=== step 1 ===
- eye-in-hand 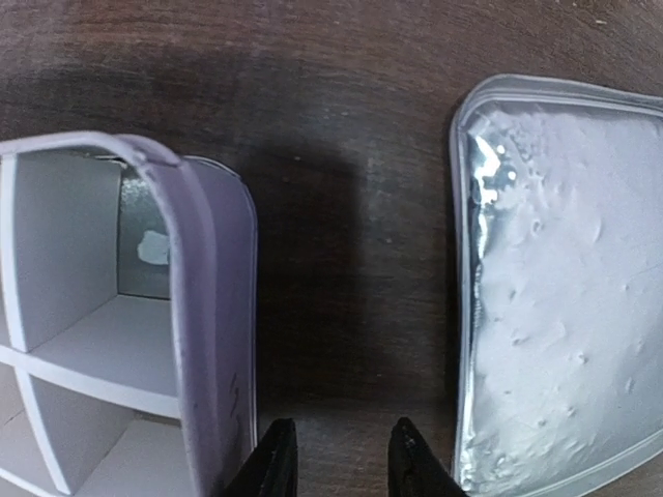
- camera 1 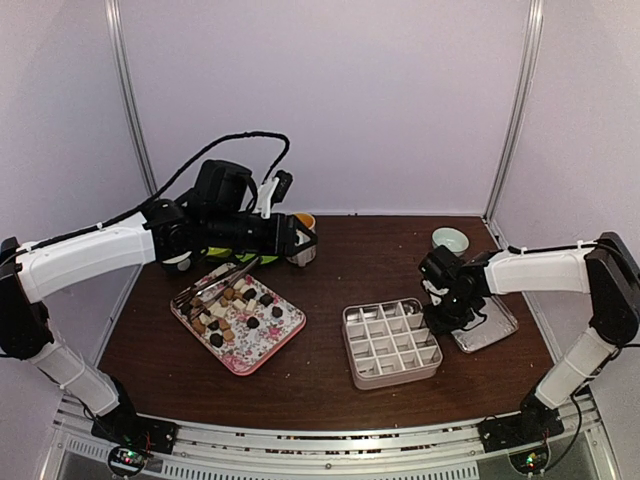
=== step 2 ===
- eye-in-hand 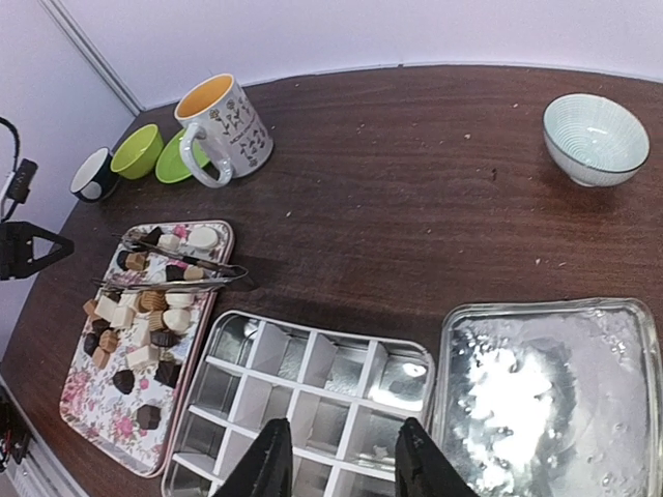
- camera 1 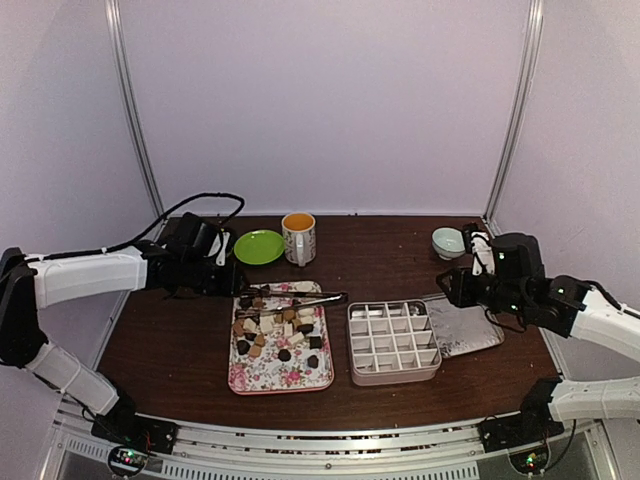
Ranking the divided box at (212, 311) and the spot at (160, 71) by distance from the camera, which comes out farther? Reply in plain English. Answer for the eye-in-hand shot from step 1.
The spot at (160, 71) is more distant.
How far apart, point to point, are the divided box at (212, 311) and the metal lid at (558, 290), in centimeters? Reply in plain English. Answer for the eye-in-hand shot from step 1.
11.2 centimetres
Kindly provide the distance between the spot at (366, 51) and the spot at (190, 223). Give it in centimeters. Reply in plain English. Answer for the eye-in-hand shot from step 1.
Straight line: 7.9 centimetres.
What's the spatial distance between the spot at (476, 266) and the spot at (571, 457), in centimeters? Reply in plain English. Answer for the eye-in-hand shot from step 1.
About 11.6 centimetres, straight-line.
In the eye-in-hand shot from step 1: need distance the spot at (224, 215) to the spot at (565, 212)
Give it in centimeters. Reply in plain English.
approx 10.8 centimetres
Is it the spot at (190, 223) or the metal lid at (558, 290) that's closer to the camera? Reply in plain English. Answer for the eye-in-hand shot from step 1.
The spot at (190, 223) is in front.
